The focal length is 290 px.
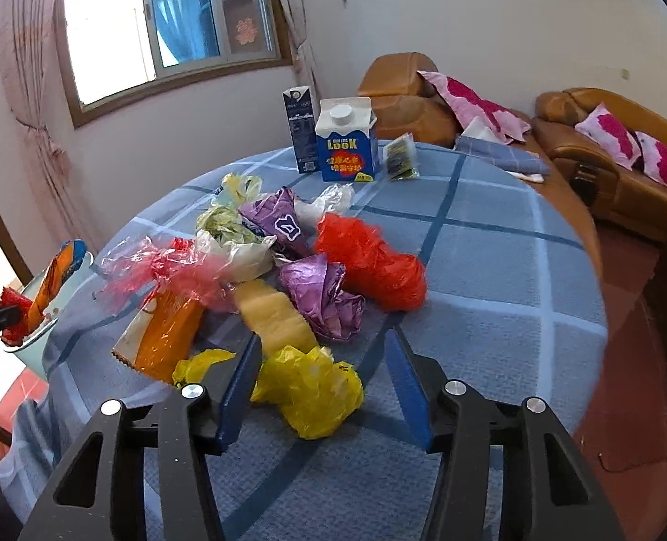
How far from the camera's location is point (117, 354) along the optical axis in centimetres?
12.6

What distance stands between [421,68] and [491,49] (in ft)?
3.757

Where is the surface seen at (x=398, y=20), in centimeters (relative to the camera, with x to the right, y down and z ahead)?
(57.5, -206.3, 167.7)

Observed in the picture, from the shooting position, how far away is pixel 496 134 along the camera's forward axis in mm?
1137

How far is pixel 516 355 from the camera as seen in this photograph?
5.57 inches

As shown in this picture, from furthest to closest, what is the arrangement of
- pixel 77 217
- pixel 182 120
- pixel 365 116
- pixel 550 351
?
1. pixel 182 120
2. pixel 77 217
3. pixel 365 116
4. pixel 550 351

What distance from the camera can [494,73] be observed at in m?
1.649

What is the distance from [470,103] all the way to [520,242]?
1222mm

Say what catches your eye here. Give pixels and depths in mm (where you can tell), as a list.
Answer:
- window (165, 17)
- red bag (371, 260): 176 mm
- bin (34, 344)
- yellow plastic bag (310, 386): 113 mm
- orange packet (170, 335): 155 mm
- small packet (401, 158): 379 mm

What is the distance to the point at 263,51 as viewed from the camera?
5.841 feet

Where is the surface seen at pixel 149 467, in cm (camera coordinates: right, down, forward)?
(-9.4, 10.4, 10.1)

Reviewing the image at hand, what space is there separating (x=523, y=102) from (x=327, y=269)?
2583mm

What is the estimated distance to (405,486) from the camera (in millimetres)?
98

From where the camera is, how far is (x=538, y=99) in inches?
61.63

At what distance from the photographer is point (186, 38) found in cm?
116.0

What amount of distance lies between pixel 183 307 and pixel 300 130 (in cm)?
31.3

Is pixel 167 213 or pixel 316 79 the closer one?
pixel 167 213

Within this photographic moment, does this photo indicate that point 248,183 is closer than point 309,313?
No
